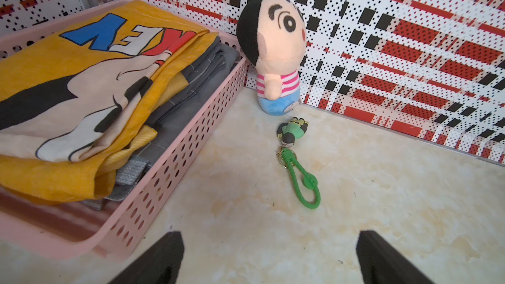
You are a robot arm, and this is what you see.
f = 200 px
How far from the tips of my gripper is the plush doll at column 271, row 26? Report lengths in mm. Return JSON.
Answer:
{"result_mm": 241}
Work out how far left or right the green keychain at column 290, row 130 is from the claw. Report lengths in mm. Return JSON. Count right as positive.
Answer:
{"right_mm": 36}
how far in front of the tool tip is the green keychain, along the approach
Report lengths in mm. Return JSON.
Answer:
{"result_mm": 230}
